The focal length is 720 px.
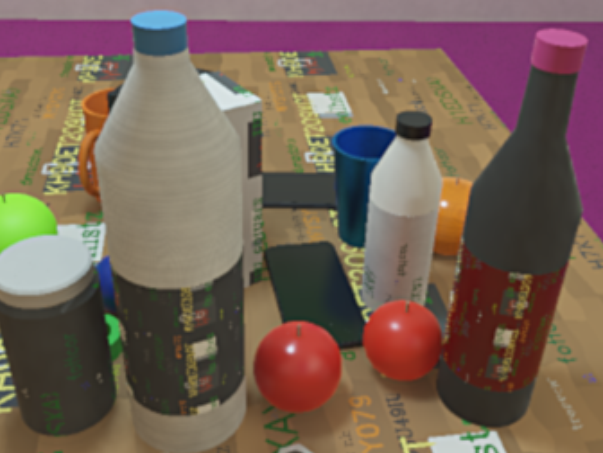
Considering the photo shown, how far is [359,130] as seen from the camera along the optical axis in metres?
0.741

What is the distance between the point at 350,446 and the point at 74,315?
22.3 centimetres

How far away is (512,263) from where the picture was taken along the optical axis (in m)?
0.476

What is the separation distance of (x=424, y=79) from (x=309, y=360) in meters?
0.706

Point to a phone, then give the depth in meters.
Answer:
[316, 290], 0.683 meters

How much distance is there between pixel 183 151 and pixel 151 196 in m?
0.032

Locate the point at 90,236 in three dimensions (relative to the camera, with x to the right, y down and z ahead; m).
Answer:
(-0.220, 0.010, 0.759)

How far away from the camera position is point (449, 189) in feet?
2.336

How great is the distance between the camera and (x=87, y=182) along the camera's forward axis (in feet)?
2.462

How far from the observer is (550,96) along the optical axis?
431mm

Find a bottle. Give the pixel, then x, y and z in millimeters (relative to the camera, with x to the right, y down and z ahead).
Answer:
(174, 243), at (-75, 10, 432)

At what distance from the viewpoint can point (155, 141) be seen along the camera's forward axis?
15.91 inches

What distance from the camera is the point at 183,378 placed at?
49.5 cm

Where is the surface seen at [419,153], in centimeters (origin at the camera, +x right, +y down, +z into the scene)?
(9.6, -6.0, 58.6)

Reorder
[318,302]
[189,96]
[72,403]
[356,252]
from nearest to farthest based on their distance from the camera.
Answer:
1. [189,96]
2. [72,403]
3. [318,302]
4. [356,252]

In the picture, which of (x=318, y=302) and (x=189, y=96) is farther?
(x=318, y=302)

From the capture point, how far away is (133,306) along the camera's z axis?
467 mm

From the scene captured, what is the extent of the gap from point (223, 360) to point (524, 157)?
24.4 cm

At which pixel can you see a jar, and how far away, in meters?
(54, 333), 0.488 meters

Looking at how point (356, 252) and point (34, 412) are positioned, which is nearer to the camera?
point (34, 412)
